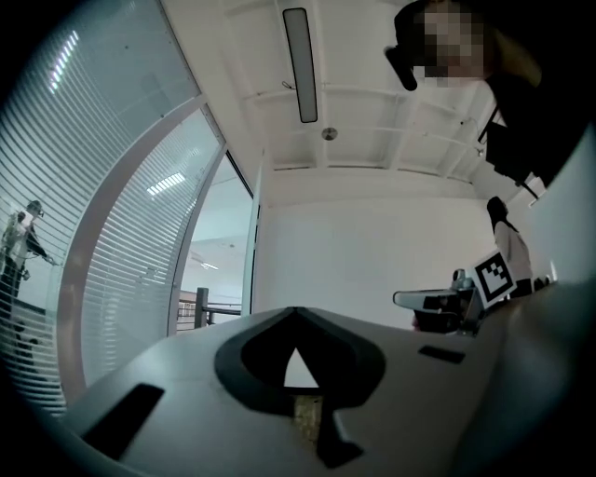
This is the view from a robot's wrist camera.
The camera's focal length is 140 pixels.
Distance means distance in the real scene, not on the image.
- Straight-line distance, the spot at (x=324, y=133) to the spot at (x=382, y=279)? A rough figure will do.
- Roughly 1.9 m.
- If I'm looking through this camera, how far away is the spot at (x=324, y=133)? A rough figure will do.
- Roughly 1.5 m.
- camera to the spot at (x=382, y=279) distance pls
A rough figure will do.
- Roughly 1.5 m.
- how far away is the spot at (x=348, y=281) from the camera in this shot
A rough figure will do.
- Roughly 1.6 m.
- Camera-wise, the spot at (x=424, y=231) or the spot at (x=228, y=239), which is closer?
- The spot at (x=424, y=231).
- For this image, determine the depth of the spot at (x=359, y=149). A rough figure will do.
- Roughly 2.3 m.
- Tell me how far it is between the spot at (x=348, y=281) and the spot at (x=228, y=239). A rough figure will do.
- Roughly 2.1 m.
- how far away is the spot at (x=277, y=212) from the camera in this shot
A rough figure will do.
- Roughly 2.1 m.
